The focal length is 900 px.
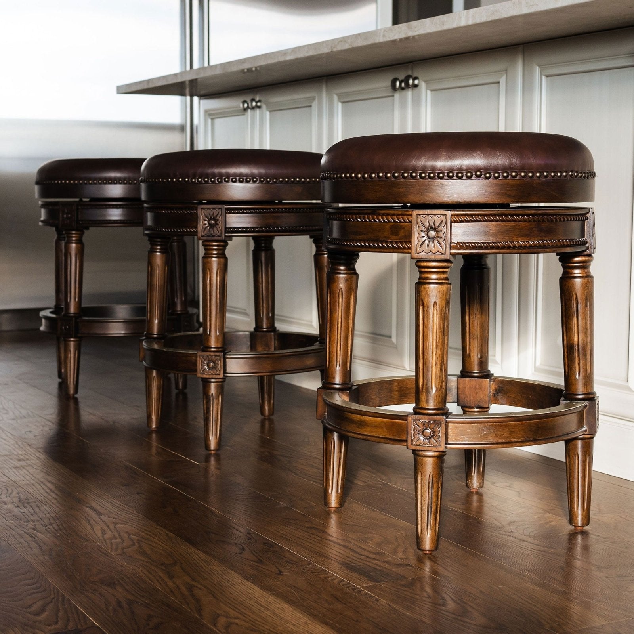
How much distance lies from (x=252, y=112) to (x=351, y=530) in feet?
5.39

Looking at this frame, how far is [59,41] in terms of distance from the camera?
12.3 feet

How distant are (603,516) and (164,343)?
41.0 inches

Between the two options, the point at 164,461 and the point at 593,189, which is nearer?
the point at 593,189

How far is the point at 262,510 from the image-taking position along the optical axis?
1460 mm

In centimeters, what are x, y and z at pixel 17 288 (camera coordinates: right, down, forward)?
(-124, -12, 372)

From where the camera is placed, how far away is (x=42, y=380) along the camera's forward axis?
2648 millimetres

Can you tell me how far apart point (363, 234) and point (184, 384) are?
4.38 ft

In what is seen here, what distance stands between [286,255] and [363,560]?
154cm

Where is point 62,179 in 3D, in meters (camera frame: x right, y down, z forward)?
(-0.66, -0.36, 2.33)

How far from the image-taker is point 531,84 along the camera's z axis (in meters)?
1.79

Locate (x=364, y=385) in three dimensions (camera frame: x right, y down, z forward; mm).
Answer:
(79, 114, 1496)

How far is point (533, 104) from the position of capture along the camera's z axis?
1.79 m

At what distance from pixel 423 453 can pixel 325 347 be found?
0.59 meters

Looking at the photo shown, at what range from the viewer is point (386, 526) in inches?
54.3

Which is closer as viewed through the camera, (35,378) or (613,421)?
(613,421)

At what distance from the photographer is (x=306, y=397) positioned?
7.97 ft

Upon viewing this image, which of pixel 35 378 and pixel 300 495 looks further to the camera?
pixel 35 378

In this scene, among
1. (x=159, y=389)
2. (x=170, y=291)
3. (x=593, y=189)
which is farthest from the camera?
(x=170, y=291)

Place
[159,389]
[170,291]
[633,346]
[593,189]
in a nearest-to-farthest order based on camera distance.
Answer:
[593,189] → [633,346] → [159,389] → [170,291]

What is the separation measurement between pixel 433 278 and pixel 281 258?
151cm

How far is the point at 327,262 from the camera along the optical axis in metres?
1.84

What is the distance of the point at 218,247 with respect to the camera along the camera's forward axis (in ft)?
5.80
